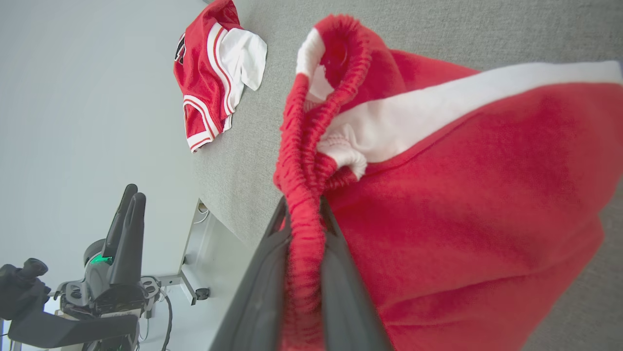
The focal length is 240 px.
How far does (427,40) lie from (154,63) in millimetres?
896

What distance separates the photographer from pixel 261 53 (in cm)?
30.4

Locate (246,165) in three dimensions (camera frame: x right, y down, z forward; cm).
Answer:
(-8.7, -1.3, 32.4)

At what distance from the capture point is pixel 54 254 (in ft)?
2.178

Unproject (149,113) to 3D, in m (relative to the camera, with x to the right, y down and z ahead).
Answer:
(-0.555, -0.212, 0.816)

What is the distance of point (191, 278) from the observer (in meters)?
1.044

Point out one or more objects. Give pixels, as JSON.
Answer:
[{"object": "waistband", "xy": [304, 160]}]

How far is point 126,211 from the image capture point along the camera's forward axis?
0.210 meters

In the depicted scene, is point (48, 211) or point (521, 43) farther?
point (48, 211)

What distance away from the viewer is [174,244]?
955mm

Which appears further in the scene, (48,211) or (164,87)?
(164,87)

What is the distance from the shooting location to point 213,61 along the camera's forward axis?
321 millimetres

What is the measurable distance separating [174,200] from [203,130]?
25.31 inches

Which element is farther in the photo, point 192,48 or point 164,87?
point 164,87

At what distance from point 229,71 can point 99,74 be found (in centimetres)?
65.9

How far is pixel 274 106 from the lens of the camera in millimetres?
284

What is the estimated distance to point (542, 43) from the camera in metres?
0.123

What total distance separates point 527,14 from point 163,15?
0.956 metres
